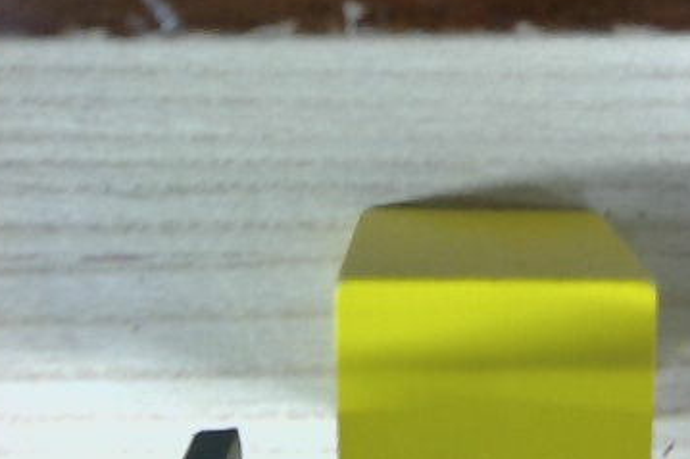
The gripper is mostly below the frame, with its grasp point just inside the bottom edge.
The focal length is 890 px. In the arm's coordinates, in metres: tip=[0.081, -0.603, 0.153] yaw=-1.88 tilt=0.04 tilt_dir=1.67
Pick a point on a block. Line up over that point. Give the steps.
Block: pixel (494, 331)
Going straight down, the gripper lands at: (477, 452)
Error right in the picture ≈ 0.002 m
Error up in the picture ≈ 0.029 m
Picture right, in the arm's axes = (cos(yaw), sin(yaw)) = (cos(-1.88), sin(-1.88)) = (-0.304, -0.953)
Picture up, in the arm's axes = (-sin(yaw), cos(yaw)) = (0.953, -0.304)
Move = error right × picture right + error up × picture up = 0.002 × (-0.304, -0.953) + 0.029 × (0.953, -0.304) = (0.027, -0.011) m
New position = tip + move = (0.081, -0.603) + (0.027, -0.011) = (0.108, -0.614) m
Length of the move = √(0.027² + (-0.011)²) = 0.029 m
Lined up already (within 0.02 m)? 0.029 ≥ 0.02, so no
